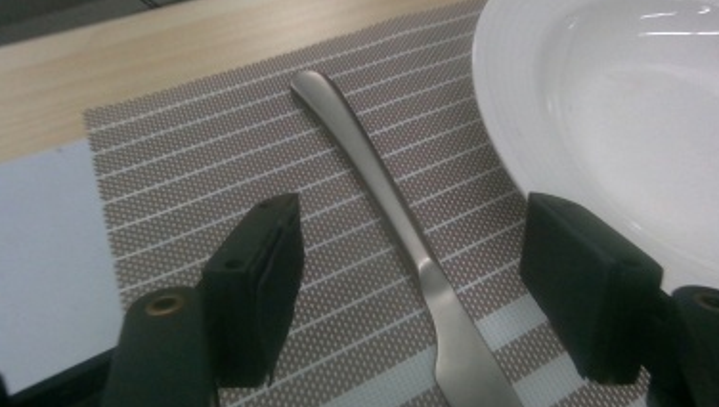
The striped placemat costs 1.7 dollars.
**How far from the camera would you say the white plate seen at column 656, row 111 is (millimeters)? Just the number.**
185

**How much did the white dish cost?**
The photo can't show what the dish cost, so I can't tell.

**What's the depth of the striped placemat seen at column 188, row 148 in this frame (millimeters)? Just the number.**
175

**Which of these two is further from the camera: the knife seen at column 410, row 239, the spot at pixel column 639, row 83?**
spot at pixel column 639, row 83

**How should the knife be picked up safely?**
Grip it firmly by the handle and keep clear of the blade's edge.

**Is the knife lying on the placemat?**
Yes, the knife is lying on the placemat.

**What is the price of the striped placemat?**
The striped placemat costs 1.7 dollars.

